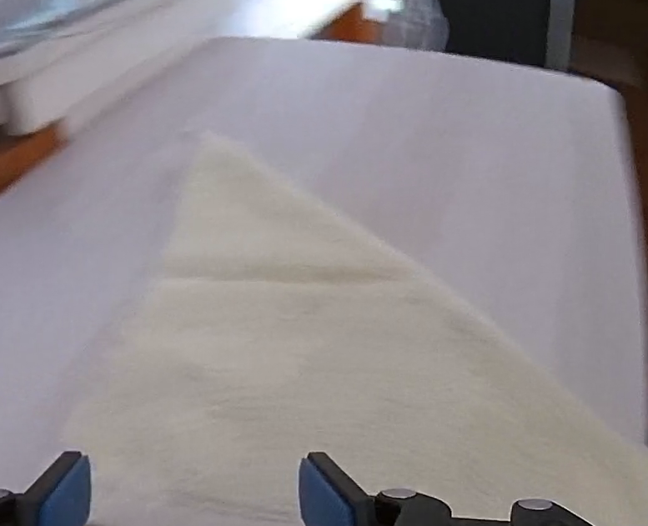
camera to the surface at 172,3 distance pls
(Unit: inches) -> About 20.3 in.
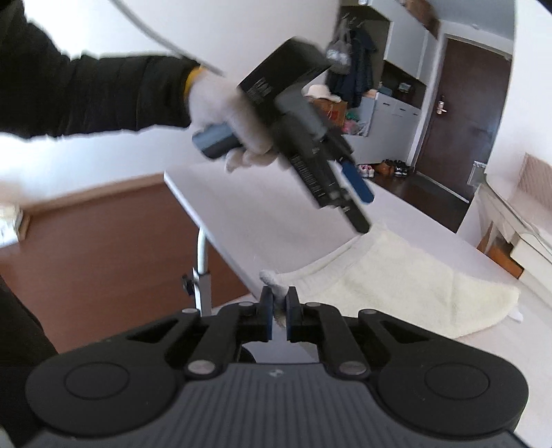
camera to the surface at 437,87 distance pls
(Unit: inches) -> About 99.4 in.
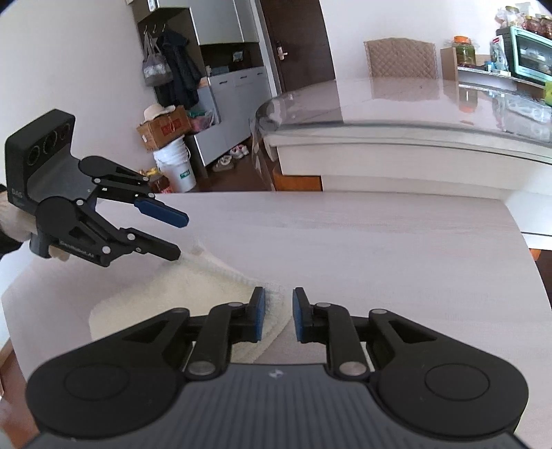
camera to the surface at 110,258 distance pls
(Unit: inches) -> About 7.3 in.
